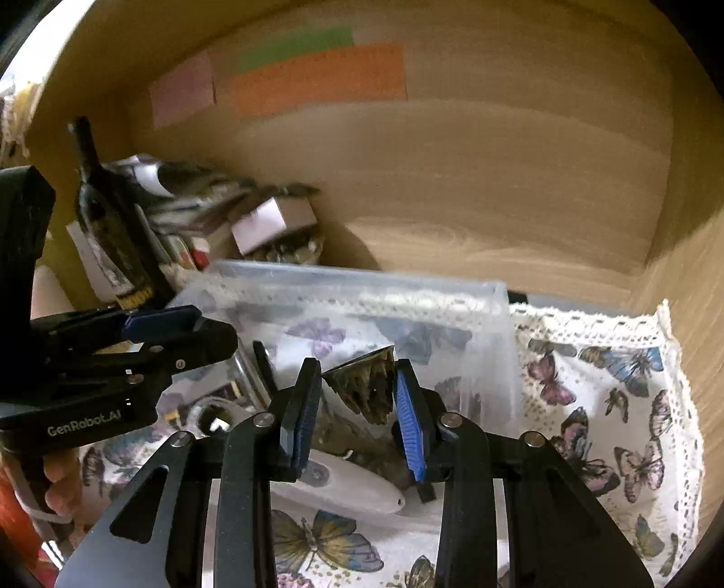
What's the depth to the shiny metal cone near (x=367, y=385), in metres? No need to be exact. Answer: Maybe 0.12 m.
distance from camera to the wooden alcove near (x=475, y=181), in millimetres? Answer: That's 245 mm.
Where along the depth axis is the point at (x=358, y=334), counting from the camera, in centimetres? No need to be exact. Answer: The camera is 26 cm from the point at (x=358, y=334).
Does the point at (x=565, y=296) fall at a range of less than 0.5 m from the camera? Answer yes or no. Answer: yes
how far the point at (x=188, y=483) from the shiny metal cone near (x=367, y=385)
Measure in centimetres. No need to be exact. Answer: The distance is about 8 cm.
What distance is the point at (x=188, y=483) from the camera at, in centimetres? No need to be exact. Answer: 5 cm from the camera.
